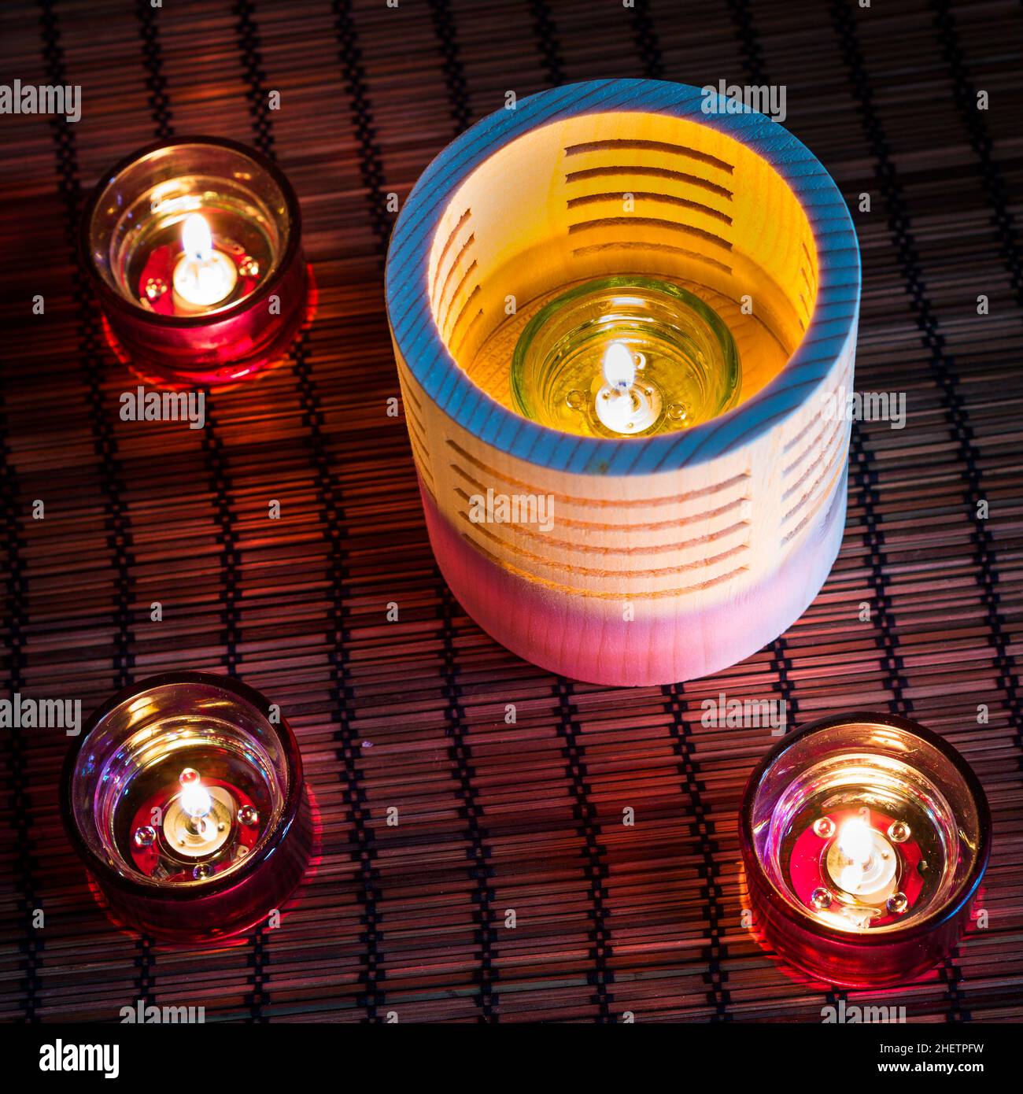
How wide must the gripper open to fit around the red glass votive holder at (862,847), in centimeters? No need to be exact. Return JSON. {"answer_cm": 6}
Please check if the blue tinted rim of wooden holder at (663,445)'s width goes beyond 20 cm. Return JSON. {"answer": false}
